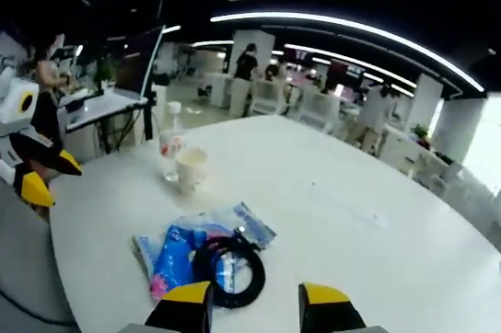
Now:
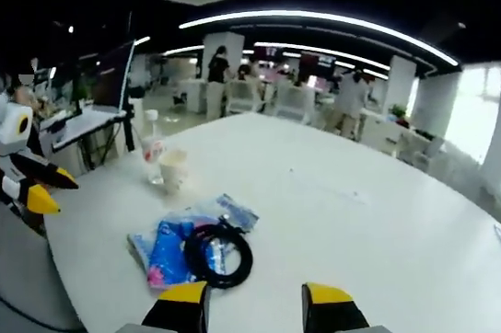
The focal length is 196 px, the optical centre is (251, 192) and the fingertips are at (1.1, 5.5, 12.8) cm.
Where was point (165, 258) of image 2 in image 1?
[171, 267]
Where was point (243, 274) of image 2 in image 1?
[253, 293]
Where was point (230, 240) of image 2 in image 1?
[243, 255]
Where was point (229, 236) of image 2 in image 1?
[243, 251]
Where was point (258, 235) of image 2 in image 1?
[273, 252]
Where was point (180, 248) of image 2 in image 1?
[189, 259]
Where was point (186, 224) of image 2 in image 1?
[198, 233]
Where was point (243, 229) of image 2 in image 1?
[259, 246]
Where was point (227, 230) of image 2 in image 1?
[241, 244]
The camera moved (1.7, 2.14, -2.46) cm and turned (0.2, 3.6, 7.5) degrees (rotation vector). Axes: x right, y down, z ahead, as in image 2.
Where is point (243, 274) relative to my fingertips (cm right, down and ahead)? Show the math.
Match in image 1: (253, 293)
Lens distortion: too large to triangulate
Depth ~ 26.9 cm
Right of the camera ~ -1.2 cm
Down from the camera ~ 11.9 cm
From the fingertips = (right, down, depth) - fingertips = (-1.2, 11.9, 26.9) - (1.1, 5.5, 12.8) = (-2.3, 6.4, 14.1) cm
Would closing now pinch that exact spot? no
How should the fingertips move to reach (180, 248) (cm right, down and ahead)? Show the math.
Match in image 1: (189, 259)
Lens distortion: small
Without the rotation = (189, 259) rotated by (-0.2, -3.6, -7.5) degrees = (185, 270)
Shift in y = 270 - 248 = 22 px
Pixels from centre = 270 - 192 = 78 px
Depth = (focal length * move down - pixels from centre * move ahead) / shift = (196 * 2.14 - 78 * (-2.46)) / 22 = (419.44 - (-191.88)) / 22 = 611.32 / 22 = 27.8 cm
Right of the camera ~ -10.8 cm
Down from the camera ~ 8.6 cm
From the fingertips = (right, down, depth) - fingertips = (-10.8, 8.6, 27.8) - (1.1, 5.5, 12.8) = (-11.9, 3.1, 15.0) cm
Would closing now pinch that exact spot? no
